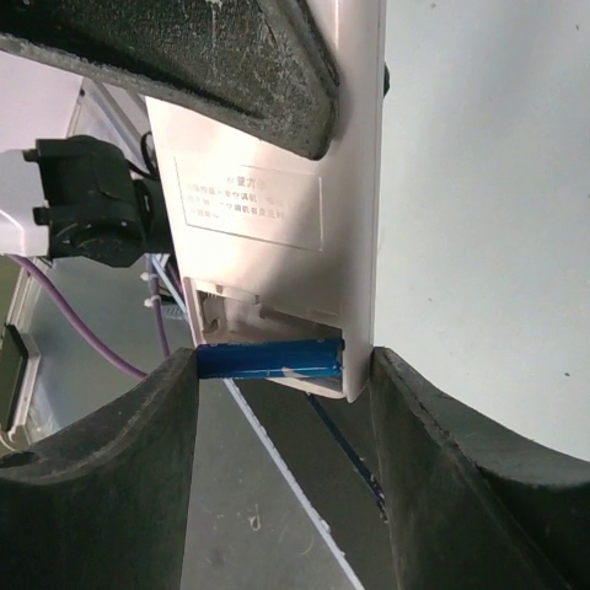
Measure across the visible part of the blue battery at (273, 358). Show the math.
Real size ≈ 3.7 cm
Endpoints: (197, 358), (341, 358)
Size in the image = 341 - 197 = 144 px
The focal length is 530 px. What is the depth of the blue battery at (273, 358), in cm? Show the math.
Depth = focal length · real size / size in the image = 530 · 3.7 / 144 = 13.6 cm
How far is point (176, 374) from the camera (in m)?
0.119
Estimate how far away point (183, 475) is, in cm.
11.2
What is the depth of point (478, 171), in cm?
30.2
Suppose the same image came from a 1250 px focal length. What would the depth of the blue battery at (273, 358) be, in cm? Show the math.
Depth = focal length · real size / size in the image = 1250 · 3.7 / 144 = 32.1 cm
